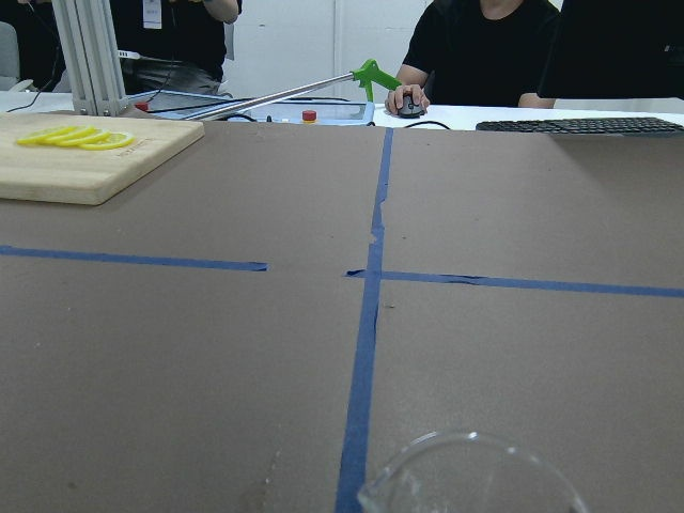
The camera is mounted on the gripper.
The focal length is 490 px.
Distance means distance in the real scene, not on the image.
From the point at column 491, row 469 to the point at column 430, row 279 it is 0.15 m.
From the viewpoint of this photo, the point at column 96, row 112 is 0.68 m away.
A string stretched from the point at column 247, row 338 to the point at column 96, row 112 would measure 0.55 m.
